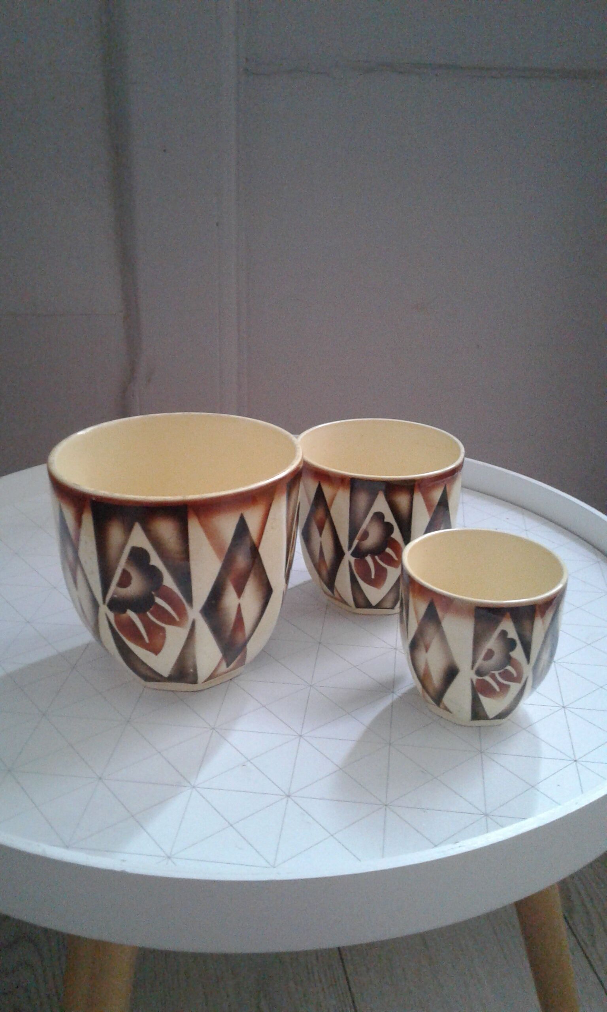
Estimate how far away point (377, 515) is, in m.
0.499
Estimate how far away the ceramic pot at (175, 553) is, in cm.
47.6
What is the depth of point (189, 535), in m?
0.415
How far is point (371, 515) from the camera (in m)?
0.499
